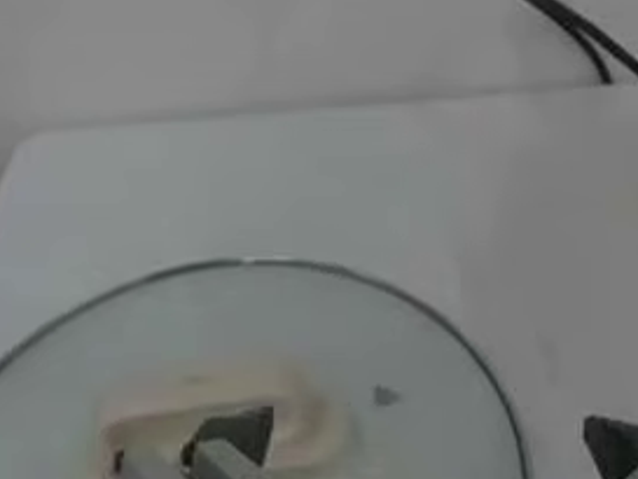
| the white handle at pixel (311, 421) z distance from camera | 0.33 m |
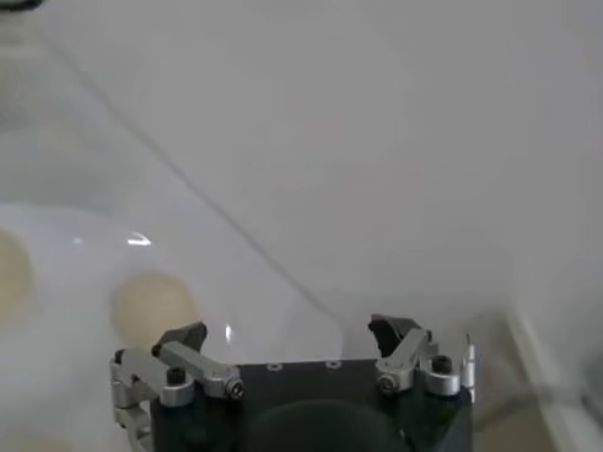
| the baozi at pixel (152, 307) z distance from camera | 0.40 m |
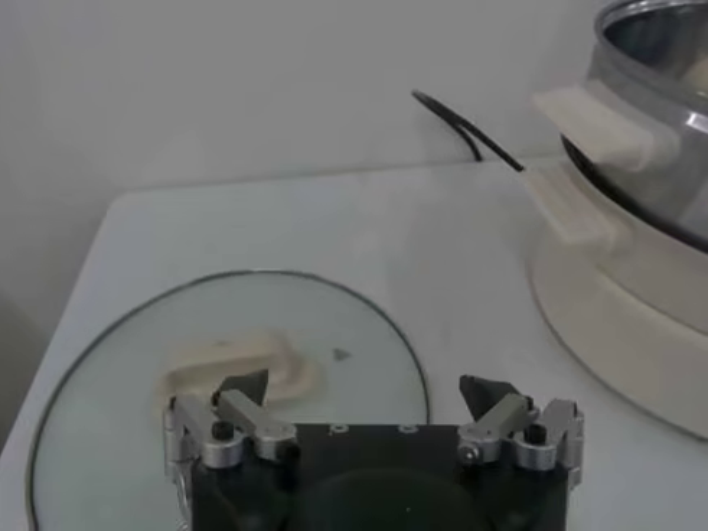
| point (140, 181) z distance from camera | 0.56 m |
